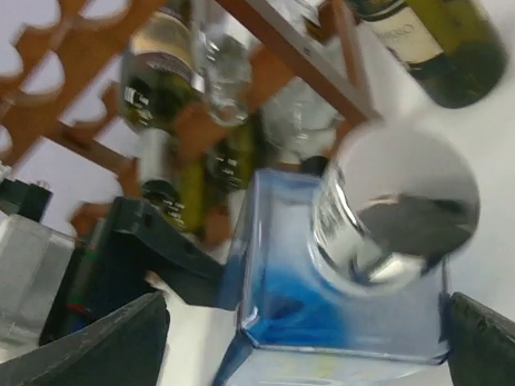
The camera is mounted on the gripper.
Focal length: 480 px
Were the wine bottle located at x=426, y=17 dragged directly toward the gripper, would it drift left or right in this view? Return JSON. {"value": "left"}
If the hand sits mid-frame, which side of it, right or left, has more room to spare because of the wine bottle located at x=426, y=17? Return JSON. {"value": "left"}
